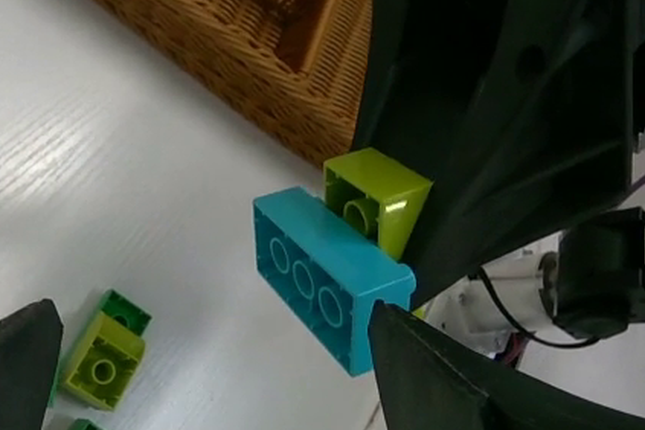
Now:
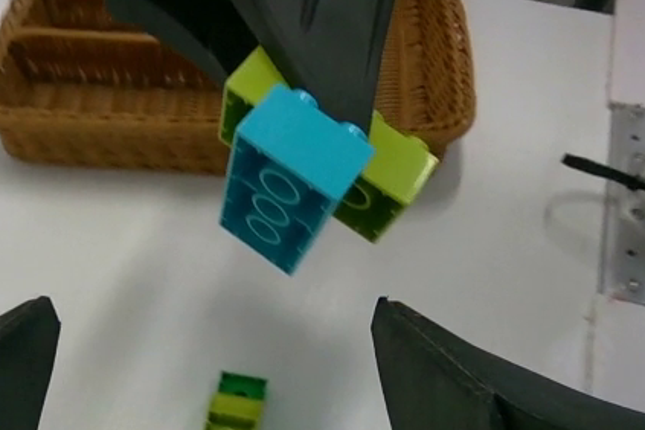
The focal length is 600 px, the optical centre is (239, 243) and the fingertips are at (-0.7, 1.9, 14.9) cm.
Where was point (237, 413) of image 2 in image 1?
[121, 348]
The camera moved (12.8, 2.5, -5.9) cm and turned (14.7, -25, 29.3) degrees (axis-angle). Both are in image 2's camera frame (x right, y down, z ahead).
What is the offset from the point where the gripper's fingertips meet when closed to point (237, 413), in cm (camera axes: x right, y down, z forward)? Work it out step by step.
Same point in image 1: (121, 348)
Lens distortion: small
With the camera's turn undone = (121, 348) rotated by (-14.7, 25, -29.3) degrees = (498, 500)
Parallax in x = 498 - 237 = 261 px
Pixels from centre = 498 - 239 = 259 px
Depth = (focal length * move right - pixels from centre * move ahead) / parallax = (600 * 12.8 - 259 * (-5.9)) / 261 = (7680 - (-1528.1)) / 261 = 9208.1 / 261 = 35.3 cm
Right of the camera = (x - centre x) * depth / focal length = (237 - 239) * 35.3 / 600 = -0.1 cm
Down from the camera = (y - centre y) * depth / focal length = (413 - 243) * 35.3 / 600 = 10.0 cm
From the fingertips = (right, down, depth) - fingertips = (-0.1, 10.0, 35.3) - (-0.7, 1.9, 14.9) = (0.6, 8.1, 20.4) cm
Is that point where the fingertips would close? no
